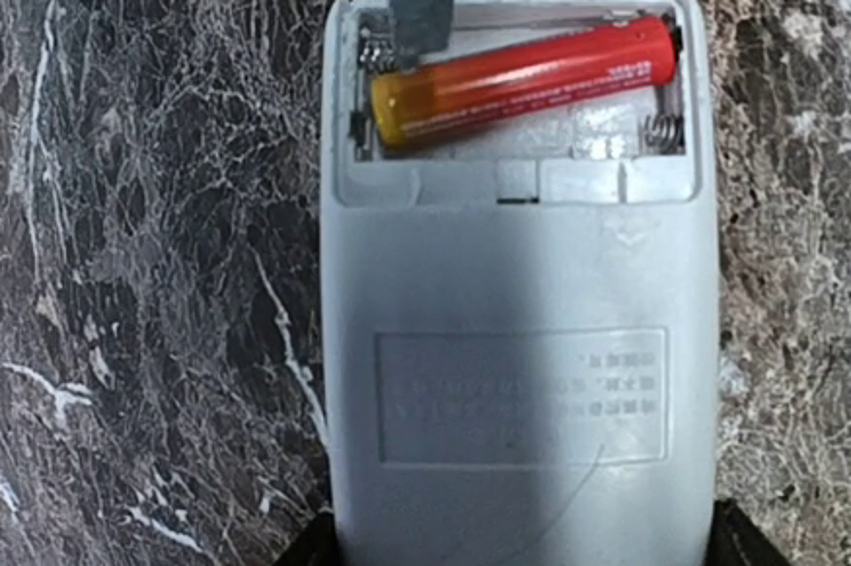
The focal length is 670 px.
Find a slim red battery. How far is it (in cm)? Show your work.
Location: (474, 90)
Edges: (374, 115), (675, 44)
Size in pixels = √((675 - 374)² + (115 - 44)²) = 309 px
Real size ≈ 4.3 cm
Distance from the camera = focal length × real size / size in pixels = 670 × 4.3 / 309 = 9.3 cm
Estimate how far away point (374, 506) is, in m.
0.081
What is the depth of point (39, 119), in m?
0.204
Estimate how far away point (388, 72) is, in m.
0.093
